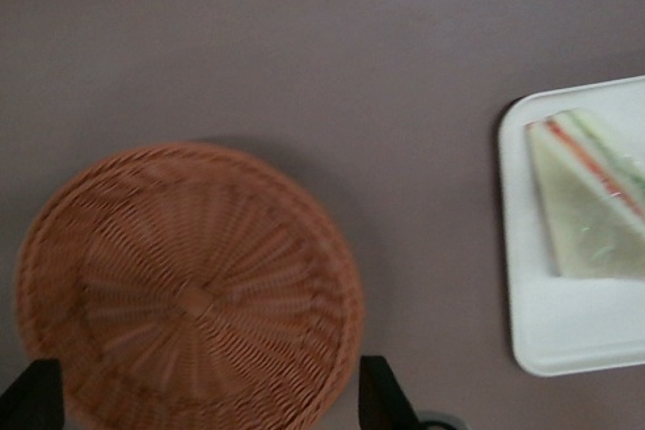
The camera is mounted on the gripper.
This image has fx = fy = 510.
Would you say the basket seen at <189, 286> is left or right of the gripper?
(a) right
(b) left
b

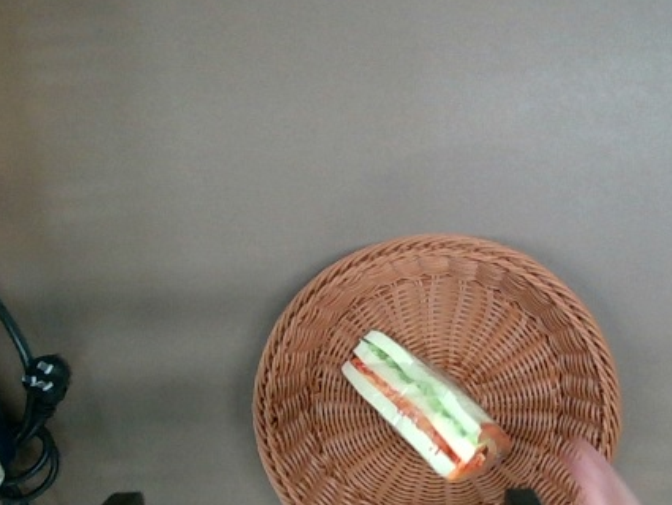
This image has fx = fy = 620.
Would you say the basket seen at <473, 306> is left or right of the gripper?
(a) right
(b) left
a

